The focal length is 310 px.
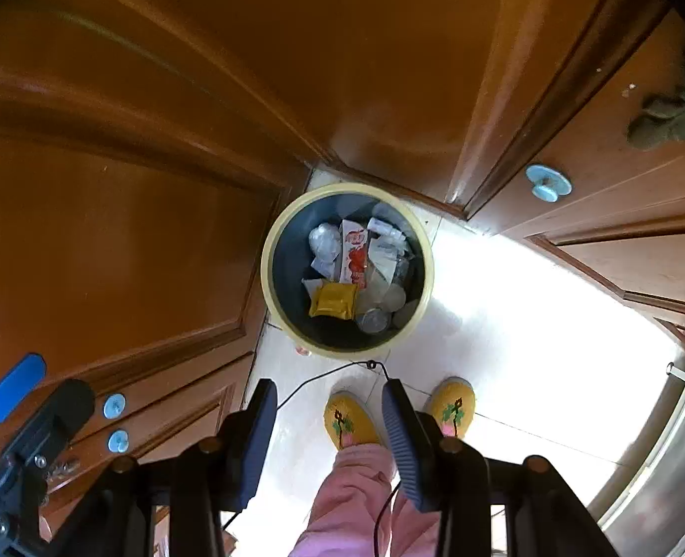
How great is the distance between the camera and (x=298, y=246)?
505 mm

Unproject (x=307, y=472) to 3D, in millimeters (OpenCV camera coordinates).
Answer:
(-88, 512, 689)

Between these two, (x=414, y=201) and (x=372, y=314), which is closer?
(x=372, y=314)

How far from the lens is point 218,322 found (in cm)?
47.7

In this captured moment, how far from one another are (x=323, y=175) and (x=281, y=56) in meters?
0.44

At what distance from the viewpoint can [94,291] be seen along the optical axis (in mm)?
225

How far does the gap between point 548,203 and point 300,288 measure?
406 millimetres

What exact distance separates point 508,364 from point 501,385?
0.161 ft

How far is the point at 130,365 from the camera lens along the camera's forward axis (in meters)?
0.29

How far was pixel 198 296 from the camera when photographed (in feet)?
1.32

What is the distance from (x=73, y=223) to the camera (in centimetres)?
18.2

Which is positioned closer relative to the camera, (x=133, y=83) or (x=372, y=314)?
(x=133, y=83)

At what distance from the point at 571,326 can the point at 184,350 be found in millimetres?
745

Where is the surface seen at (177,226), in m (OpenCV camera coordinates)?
(-0.191, -0.065, 0.317)

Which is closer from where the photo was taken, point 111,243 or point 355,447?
point 111,243

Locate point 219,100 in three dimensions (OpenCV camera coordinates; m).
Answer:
(-0.135, -0.205, 0.284)

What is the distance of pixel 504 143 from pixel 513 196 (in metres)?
0.08

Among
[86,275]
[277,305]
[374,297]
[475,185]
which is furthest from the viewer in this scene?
[374,297]

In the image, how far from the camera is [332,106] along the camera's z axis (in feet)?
0.83

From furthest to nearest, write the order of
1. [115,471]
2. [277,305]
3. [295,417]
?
1. [295,417]
2. [277,305]
3. [115,471]

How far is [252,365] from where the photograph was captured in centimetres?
70.3

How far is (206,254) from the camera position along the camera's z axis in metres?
0.39

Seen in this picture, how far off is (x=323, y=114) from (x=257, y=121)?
0.12 meters
